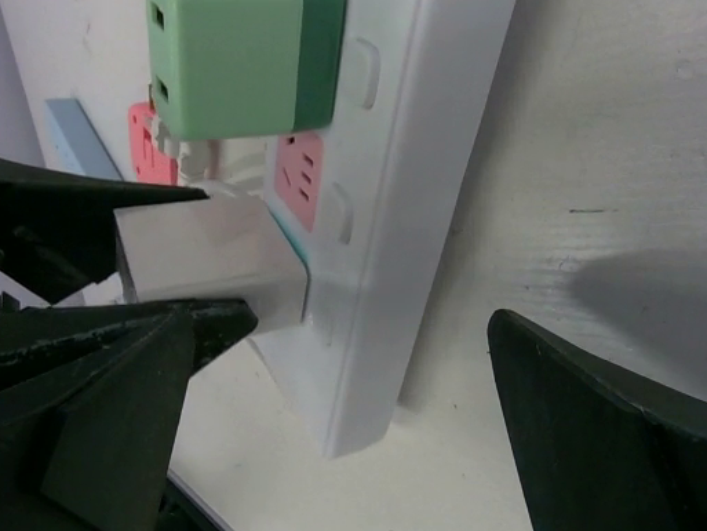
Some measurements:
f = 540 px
Compare the depth of the spot at x=433, y=167 and the spot at x=347, y=421; which is closer to the camera?
spot at x=433, y=167
The spot at x=394, y=309 further away than the spot at x=557, y=400? True or false?
True.
Between the spot at x=598, y=248 and the spot at x=237, y=225, which is at greater depth?
spot at x=237, y=225
What's the z-distance of the spot at x=506, y=437 from the camera in cm? A rough figure will do.
19
